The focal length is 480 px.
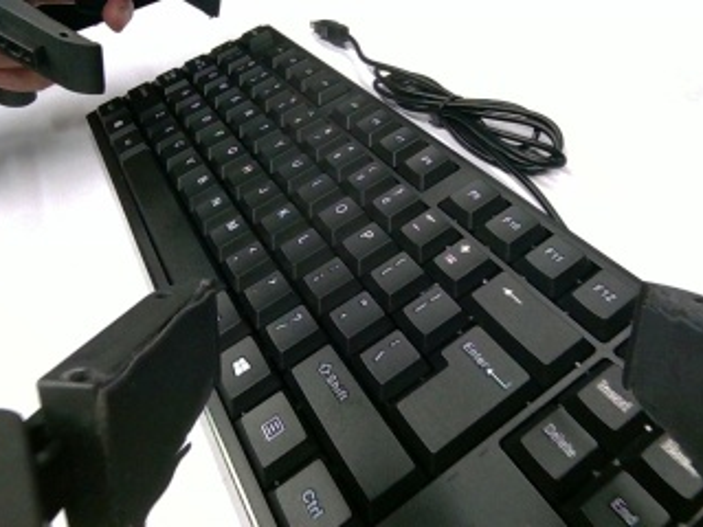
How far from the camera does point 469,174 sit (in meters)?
0.182

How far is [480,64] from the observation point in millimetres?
267

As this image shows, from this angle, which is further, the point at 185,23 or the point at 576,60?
the point at 185,23

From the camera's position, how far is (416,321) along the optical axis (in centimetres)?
14.4

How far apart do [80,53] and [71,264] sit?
92 millimetres

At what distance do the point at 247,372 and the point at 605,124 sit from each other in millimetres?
188

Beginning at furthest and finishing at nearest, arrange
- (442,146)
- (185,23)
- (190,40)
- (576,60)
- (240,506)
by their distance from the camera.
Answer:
1. (185,23)
2. (190,40)
3. (576,60)
4. (442,146)
5. (240,506)

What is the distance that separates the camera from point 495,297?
14.2 cm

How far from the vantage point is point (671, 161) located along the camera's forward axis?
0.188 m

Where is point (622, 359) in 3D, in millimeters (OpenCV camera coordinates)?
(73, 26, 125)

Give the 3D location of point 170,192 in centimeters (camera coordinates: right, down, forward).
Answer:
(-8.1, -3.2, 21.9)

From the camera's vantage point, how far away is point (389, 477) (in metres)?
0.118

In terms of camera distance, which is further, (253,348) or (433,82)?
(433,82)

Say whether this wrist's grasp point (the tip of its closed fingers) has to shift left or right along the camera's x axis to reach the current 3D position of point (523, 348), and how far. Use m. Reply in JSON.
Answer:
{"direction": "right", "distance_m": 0.034}

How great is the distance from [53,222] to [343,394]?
0.650 ft

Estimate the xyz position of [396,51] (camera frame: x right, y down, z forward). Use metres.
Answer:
(0.028, -0.133, 0.297)

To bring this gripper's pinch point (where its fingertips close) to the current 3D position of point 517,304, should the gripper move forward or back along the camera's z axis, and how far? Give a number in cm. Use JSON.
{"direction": "forward", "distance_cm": 2.7}

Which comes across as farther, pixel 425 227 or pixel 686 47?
pixel 686 47

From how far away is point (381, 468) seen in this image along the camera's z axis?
120mm

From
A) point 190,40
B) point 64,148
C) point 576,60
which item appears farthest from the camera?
point 190,40

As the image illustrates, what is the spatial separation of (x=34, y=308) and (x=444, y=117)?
0.205 meters

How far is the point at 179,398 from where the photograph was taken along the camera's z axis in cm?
7.5

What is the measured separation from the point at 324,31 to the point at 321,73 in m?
0.090

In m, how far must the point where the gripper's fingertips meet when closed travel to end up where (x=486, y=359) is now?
0.036

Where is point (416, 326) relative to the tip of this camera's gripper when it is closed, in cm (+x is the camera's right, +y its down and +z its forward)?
(0.6, 1.2, 3.1)

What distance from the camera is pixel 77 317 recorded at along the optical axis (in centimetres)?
20.2

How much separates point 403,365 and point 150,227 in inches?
5.17
